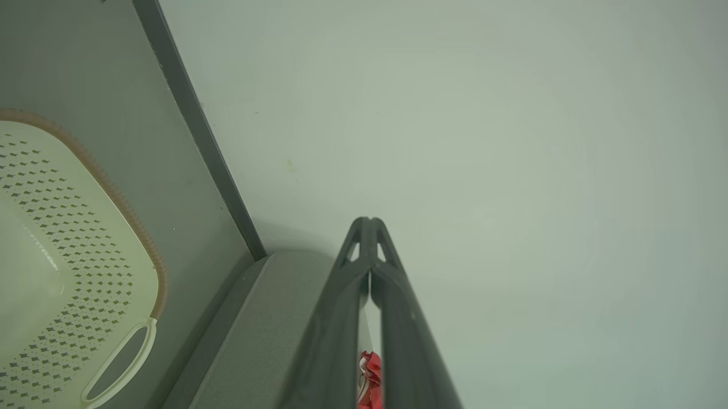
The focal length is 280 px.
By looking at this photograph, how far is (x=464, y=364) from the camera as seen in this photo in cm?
109.0

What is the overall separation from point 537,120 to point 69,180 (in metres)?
0.74

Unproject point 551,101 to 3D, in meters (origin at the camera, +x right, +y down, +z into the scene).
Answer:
(0.359, -0.223, 0.518)

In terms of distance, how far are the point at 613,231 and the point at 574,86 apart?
39.8 cm

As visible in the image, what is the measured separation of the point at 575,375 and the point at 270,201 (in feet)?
4.21

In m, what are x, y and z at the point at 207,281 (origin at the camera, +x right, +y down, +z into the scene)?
(-0.391, 0.161, 0.679)

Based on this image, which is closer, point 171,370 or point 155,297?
point 155,297

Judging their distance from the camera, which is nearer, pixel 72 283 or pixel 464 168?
pixel 72 283

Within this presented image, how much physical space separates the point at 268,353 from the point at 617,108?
83.9cm

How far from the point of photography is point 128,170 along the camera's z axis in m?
0.49

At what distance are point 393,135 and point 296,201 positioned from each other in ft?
0.97

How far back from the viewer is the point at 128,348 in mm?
463

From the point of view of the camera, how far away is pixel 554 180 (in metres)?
0.61

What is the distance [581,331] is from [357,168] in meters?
0.92

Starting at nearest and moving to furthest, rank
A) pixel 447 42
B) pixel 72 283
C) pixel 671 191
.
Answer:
pixel 72 283, pixel 447 42, pixel 671 191

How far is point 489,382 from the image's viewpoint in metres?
1.12

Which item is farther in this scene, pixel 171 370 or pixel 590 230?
pixel 590 230

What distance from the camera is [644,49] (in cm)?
44.9

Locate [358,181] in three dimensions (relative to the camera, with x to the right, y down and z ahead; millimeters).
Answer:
(-16, -85, 661)

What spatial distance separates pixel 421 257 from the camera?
78.8 cm

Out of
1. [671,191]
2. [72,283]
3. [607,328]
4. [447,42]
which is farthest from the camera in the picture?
[607,328]

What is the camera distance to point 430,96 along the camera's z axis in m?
0.54

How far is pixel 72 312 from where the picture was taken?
1.226ft
